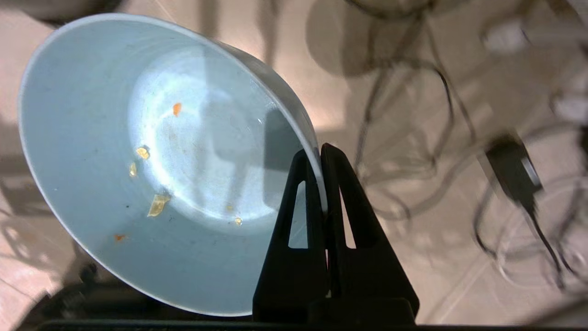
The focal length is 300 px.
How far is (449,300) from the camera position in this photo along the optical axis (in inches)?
23.92

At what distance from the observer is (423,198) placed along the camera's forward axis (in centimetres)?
53.2

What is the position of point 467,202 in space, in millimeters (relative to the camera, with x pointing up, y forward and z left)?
(-64, 529, -312)

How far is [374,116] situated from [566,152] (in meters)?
0.330

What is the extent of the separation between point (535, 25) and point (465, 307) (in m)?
0.532

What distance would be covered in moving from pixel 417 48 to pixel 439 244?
36.1cm

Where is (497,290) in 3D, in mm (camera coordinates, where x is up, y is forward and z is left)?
(-249, 592, -411)

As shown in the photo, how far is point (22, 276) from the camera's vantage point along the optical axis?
677 mm

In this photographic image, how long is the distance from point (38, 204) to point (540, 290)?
3.404 ft

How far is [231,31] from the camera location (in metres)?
0.457

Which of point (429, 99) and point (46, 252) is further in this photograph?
point (46, 252)

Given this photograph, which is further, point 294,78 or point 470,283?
point 470,283

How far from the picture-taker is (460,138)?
48.7cm

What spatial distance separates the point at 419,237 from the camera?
561mm

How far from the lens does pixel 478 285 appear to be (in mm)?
590

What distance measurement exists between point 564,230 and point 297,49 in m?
0.580

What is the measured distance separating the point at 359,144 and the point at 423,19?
209 millimetres

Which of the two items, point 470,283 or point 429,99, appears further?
point 470,283

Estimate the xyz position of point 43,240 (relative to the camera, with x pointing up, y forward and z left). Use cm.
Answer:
(-15.9, 63.4, 54.6)

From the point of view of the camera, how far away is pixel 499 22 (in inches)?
16.58

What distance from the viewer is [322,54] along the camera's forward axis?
45.7cm
